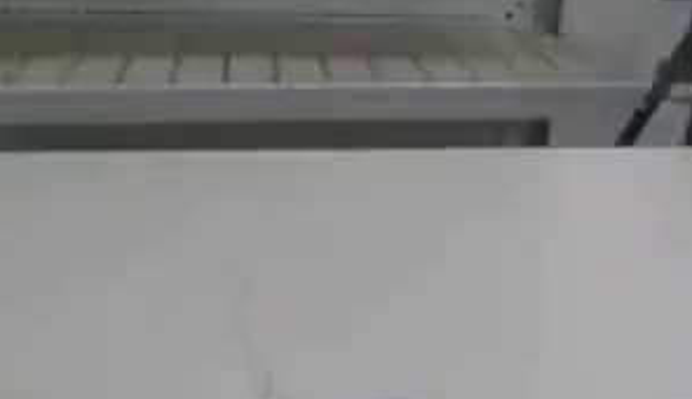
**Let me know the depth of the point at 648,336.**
30.0 centimeters

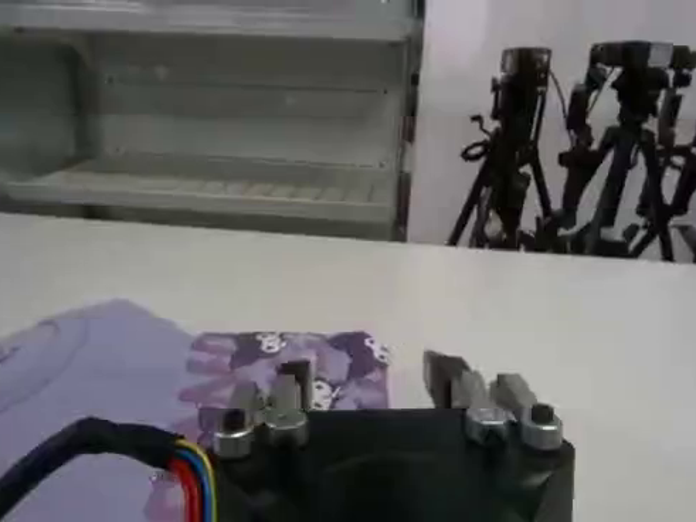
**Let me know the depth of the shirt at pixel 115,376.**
34.9 centimeters

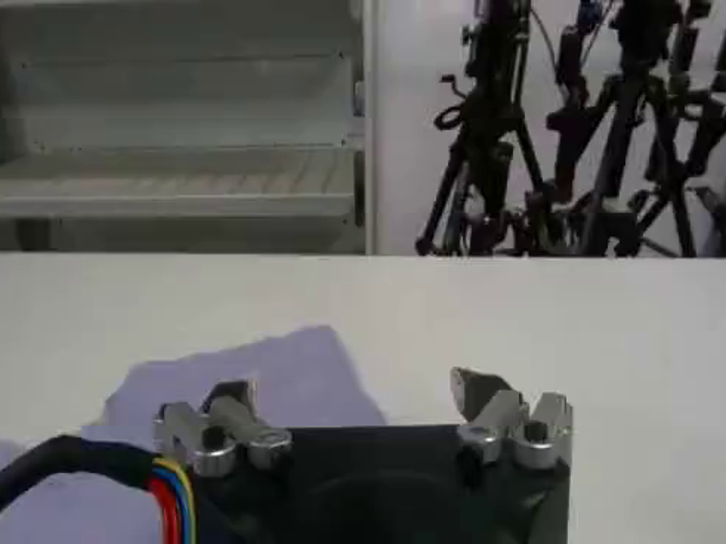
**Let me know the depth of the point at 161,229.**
126.5 centimeters

